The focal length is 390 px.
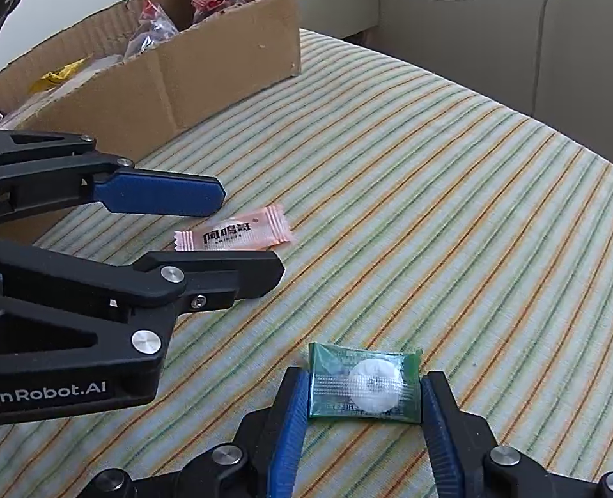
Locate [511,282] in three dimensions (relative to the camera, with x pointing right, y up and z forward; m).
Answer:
(0.078, -0.012, 0.137)

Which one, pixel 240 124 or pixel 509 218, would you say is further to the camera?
pixel 240 124

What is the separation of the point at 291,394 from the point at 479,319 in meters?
0.07

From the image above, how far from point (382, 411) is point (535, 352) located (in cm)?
6.0

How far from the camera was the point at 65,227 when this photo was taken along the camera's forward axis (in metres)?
0.18

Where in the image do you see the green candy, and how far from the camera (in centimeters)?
(365, 389), 11.4 centimeters

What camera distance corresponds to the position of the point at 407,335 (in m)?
0.13

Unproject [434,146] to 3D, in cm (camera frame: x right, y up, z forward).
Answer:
(6.4, 5.3, 18.9)

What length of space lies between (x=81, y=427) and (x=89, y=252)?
0.08 metres

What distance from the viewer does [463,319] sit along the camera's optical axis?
0.427ft

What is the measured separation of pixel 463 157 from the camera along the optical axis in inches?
7.17

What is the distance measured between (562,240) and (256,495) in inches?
6.13

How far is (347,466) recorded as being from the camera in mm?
105

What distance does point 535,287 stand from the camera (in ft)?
0.44

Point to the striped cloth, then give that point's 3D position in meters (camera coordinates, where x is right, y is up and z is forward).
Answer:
(581, 261), at (0.116, -0.003, 0.138)

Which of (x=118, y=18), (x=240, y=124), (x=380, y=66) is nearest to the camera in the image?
(x=240, y=124)

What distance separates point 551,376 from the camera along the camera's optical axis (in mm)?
112

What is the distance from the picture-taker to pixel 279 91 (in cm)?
23.8
